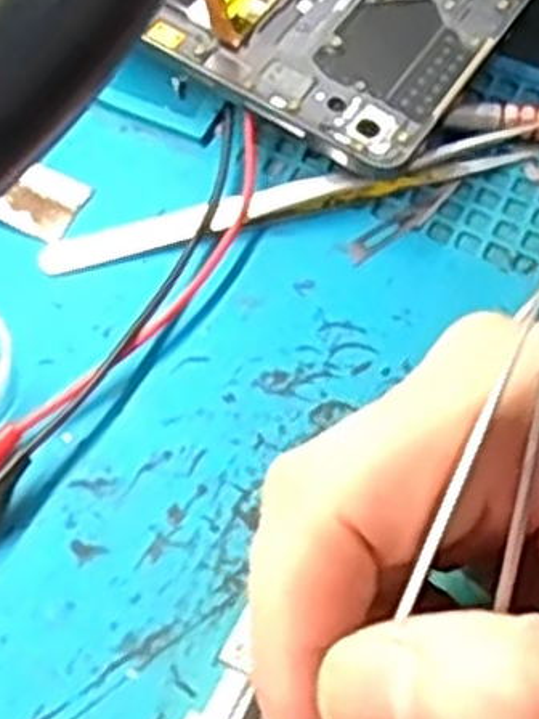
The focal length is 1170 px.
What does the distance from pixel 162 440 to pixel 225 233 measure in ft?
0.19

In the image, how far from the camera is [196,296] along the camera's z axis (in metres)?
0.29

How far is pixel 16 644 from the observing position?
0.834ft

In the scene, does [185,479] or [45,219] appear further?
[45,219]

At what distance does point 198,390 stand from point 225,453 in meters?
0.02

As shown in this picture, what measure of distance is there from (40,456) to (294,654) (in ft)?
0.38

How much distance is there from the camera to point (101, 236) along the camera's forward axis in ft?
0.99

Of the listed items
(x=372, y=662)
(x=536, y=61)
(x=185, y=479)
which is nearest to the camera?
(x=372, y=662)

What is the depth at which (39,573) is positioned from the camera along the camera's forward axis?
261 mm

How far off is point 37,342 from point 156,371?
0.03 m

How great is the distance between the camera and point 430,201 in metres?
0.31

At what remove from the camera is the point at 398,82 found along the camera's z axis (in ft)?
1.03

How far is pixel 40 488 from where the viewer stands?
0.882 feet

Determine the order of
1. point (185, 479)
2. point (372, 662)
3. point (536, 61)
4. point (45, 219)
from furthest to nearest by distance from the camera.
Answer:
point (536, 61) > point (45, 219) > point (185, 479) > point (372, 662)

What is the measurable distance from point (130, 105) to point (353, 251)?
0.08 metres

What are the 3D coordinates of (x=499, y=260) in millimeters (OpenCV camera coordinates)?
(60, -26, 306)

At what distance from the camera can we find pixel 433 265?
0.997 feet

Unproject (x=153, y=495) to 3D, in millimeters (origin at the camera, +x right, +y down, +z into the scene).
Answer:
(-27, 31, 271)

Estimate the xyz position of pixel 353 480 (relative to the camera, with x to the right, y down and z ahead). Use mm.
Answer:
(12, 18, 173)

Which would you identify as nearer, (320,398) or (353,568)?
(353,568)

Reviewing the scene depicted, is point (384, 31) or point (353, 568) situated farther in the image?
point (384, 31)

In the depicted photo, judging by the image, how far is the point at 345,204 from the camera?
12.22 inches
